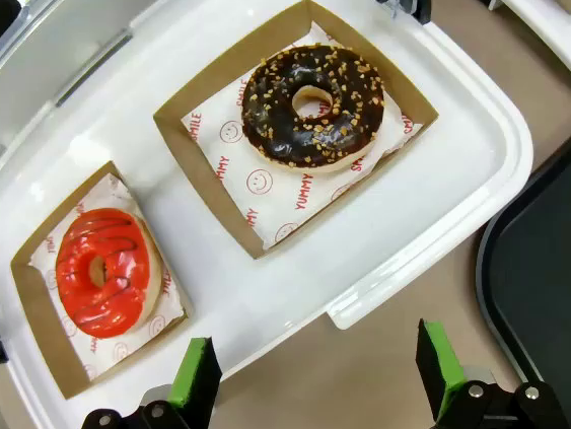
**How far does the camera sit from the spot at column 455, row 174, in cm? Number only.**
22.2

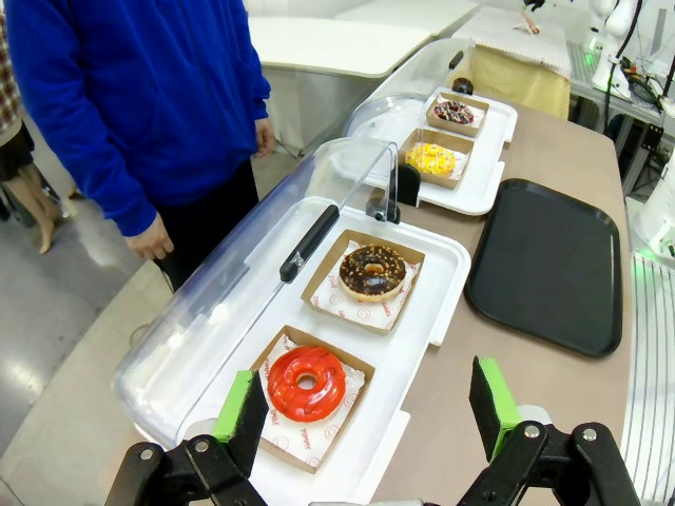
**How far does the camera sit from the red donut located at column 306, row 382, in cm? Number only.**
43.2

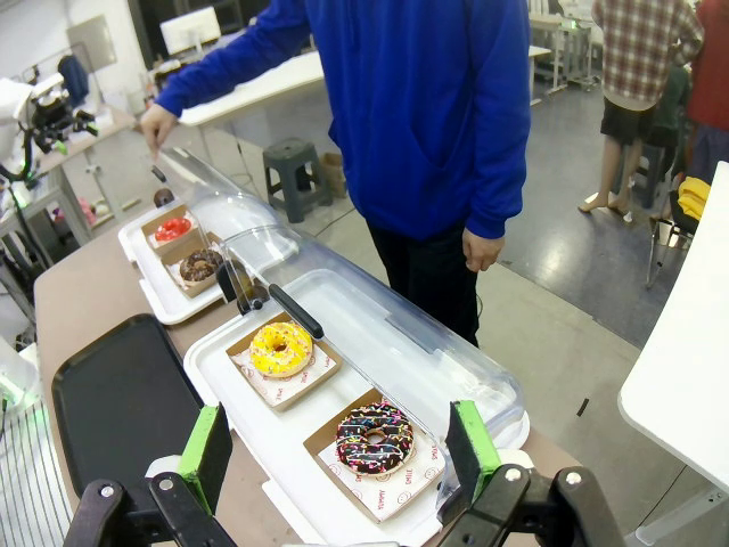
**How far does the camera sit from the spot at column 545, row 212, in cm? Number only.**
229.1

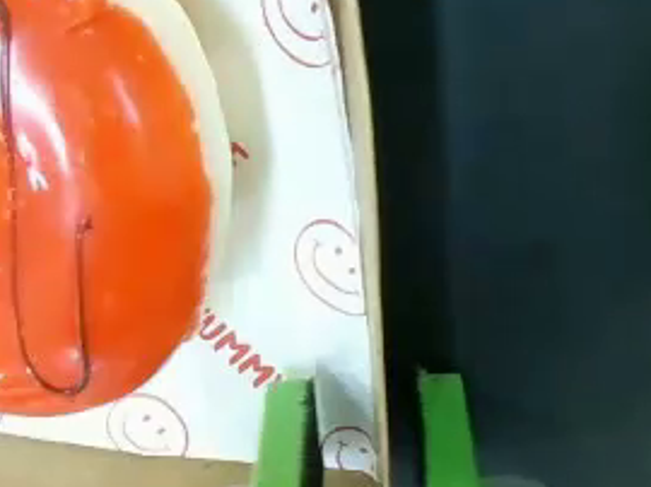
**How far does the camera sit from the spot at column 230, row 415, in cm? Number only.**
16.1

